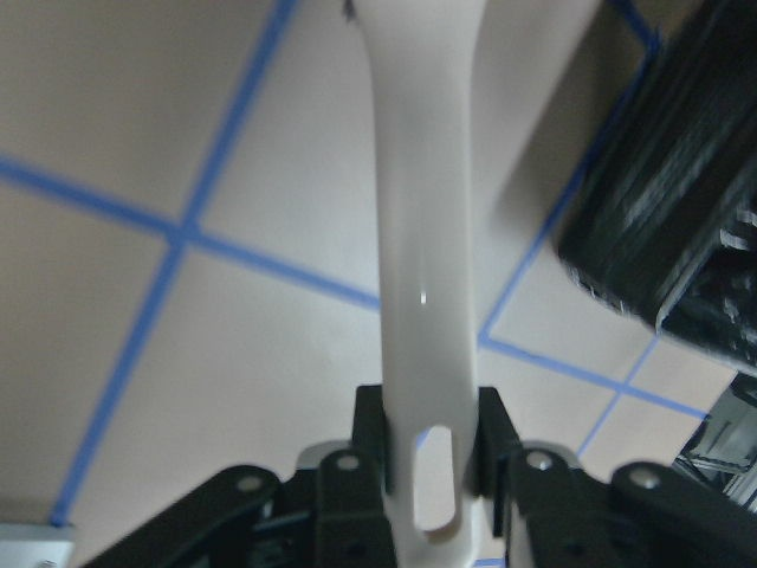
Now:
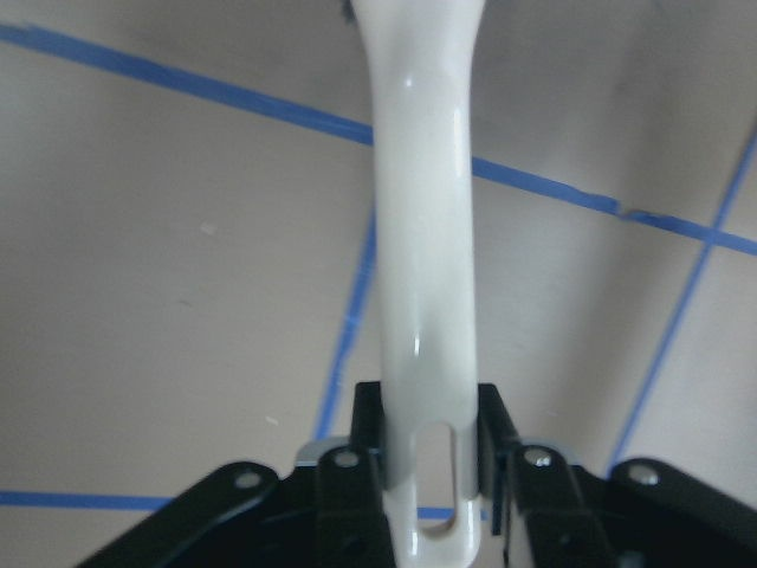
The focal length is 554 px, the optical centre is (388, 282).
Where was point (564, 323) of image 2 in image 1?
out of view
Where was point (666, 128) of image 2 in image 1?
out of view
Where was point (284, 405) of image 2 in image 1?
out of view
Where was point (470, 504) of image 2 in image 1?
moved
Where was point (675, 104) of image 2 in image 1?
out of view
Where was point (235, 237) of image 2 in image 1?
out of view
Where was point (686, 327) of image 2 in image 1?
out of view
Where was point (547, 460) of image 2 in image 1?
on the gripper
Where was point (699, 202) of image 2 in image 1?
out of view
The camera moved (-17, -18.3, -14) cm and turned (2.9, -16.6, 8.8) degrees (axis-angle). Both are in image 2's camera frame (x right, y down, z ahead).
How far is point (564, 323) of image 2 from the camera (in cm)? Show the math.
Match in image 1: out of view, so can't triangulate
Estimated depth ≈ 37.3 cm
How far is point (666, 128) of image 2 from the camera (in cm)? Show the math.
Match in image 1: out of view, so can't triangulate
Estimated depth ≈ 34.2 cm
